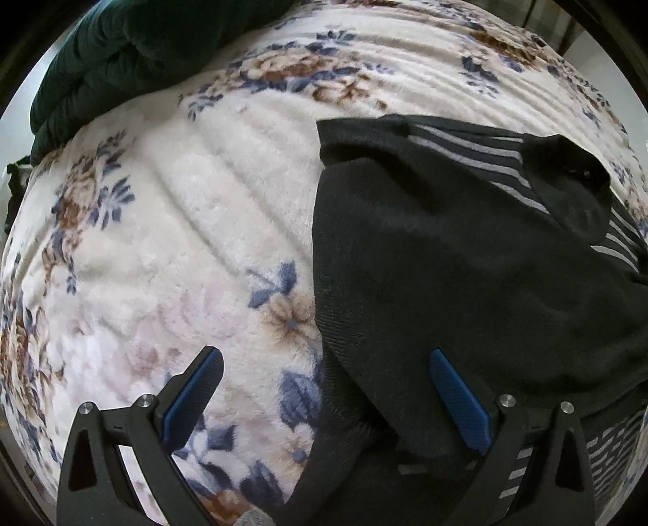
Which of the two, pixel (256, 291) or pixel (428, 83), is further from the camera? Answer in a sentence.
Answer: My answer is pixel (428, 83).
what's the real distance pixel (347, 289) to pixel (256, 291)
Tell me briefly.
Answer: Around 0.051 m, point to point.
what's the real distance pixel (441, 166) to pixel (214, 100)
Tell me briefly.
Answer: 0.215 m
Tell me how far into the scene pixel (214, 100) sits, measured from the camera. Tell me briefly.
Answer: 0.181 m, roughly.
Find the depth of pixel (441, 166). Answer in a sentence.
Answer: It's 0.134 m away.
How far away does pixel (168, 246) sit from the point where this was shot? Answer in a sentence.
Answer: That's 0.143 m.
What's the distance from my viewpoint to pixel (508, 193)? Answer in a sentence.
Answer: Its depth is about 0.137 m.
